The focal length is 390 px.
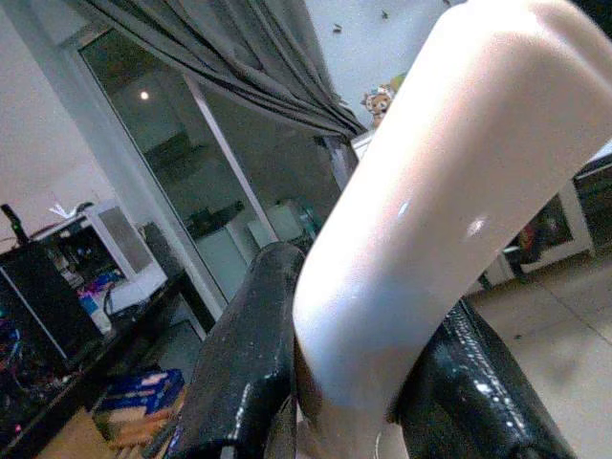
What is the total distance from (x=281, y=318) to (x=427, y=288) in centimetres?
2.3

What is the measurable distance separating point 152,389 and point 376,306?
139.1 cm

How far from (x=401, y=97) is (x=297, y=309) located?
0.038m

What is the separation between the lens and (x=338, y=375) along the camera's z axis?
0.063 metres

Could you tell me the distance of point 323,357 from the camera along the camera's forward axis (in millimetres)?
63

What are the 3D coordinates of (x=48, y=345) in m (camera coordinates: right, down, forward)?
(-0.714, 0.335, 1.068)

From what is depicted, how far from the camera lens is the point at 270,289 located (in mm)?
69

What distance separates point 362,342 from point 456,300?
0.016m

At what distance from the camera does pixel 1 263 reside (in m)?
1.034

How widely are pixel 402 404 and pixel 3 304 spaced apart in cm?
128.5

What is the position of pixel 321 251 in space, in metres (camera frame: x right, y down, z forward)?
(0.003, 0.004, 0.064)

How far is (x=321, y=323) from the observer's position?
62 millimetres

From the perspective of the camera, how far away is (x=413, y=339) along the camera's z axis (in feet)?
0.200

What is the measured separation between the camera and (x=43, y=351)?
1063 mm

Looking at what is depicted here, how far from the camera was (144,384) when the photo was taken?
1276 mm

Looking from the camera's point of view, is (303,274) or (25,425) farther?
(25,425)

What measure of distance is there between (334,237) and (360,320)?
0.044ft

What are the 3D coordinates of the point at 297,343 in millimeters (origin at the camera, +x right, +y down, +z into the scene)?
(-1, 20, 64)

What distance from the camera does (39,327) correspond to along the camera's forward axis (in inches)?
41.84

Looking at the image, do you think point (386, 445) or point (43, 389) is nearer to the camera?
point (386, 445)

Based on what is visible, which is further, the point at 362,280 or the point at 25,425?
the point at 25,425
